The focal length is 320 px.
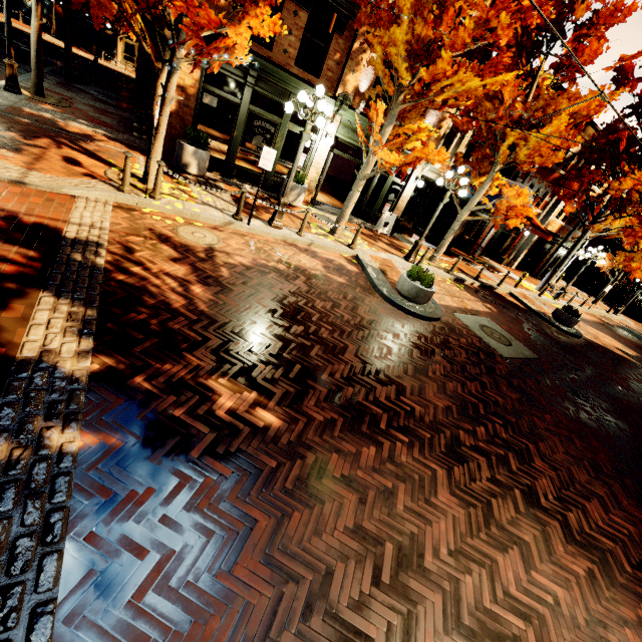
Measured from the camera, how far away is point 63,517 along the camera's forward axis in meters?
2.34

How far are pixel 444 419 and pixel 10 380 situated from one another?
5.47 m

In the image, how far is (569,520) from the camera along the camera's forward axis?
442 centimetres

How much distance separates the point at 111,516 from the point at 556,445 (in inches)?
272

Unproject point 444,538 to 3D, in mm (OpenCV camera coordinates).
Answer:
(1324, 2322, 3432)

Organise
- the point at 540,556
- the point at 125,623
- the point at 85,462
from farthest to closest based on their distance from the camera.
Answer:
the point at 540,556, the point at 85,462, the point at 125,623

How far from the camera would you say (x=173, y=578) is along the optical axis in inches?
90.8

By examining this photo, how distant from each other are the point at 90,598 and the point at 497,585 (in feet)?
11.7

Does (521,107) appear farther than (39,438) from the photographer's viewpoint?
Yes

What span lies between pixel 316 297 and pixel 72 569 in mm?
5603

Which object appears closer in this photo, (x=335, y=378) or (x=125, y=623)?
(x=125, y=623)

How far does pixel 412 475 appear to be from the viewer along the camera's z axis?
397cm

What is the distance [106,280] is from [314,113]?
6351mm

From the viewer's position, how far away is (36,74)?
10.9 m

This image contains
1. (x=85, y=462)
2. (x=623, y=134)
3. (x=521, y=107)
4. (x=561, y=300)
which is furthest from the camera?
(x=561, y=300)

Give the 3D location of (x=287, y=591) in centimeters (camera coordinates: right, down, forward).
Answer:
(-26, 211, 251)

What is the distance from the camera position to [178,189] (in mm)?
8898

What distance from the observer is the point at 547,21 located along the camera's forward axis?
3947mm

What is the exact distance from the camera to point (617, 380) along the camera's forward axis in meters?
11.1

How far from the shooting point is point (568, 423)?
6.84 meters

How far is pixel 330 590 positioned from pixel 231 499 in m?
1.10

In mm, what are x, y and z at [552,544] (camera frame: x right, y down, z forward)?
(2846, 2747, 3951)

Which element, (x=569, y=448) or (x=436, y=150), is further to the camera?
(x=436, y=150)
